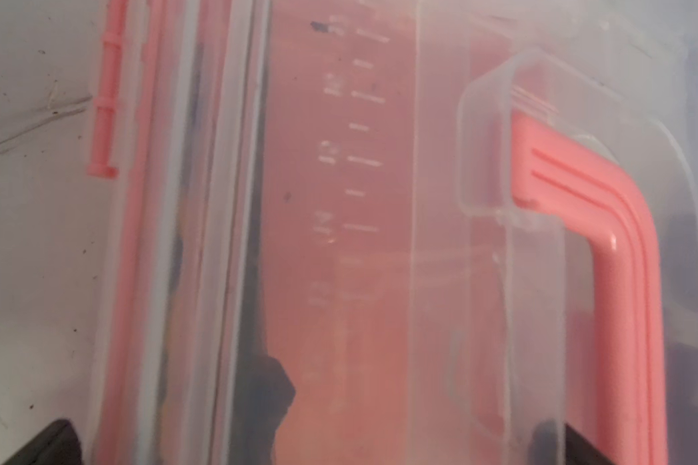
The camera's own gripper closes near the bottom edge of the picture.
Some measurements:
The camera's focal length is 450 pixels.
The pink handle at <568, 183> sideways from the fingers: how far? Measure in centimetres. Round it. Count right as positive. +6
depth from camera for the pink handle at <568, 183>
Measure in centimetres. Round it. 10
